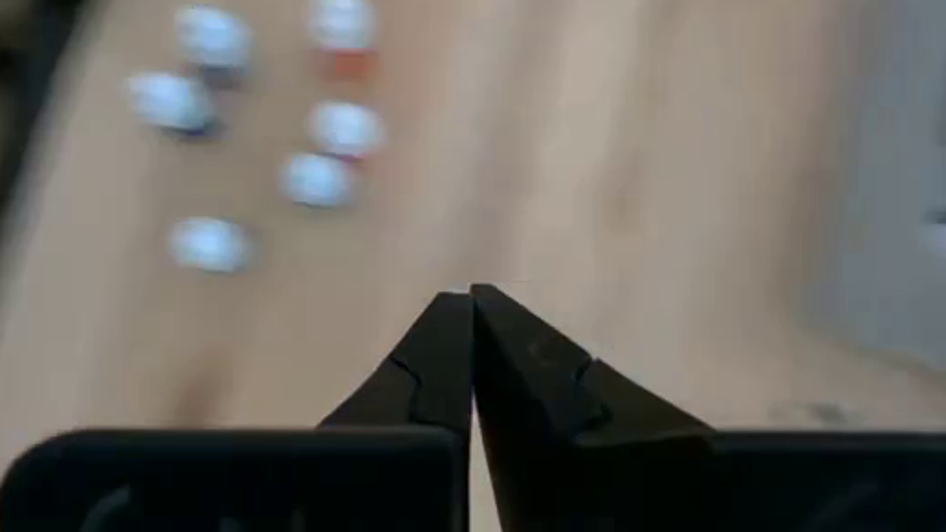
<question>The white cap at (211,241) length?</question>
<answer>3.0 cm</answer>
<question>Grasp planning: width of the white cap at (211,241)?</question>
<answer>1.9 cm</answer>
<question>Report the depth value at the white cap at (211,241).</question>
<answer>21.3 cm</answer>
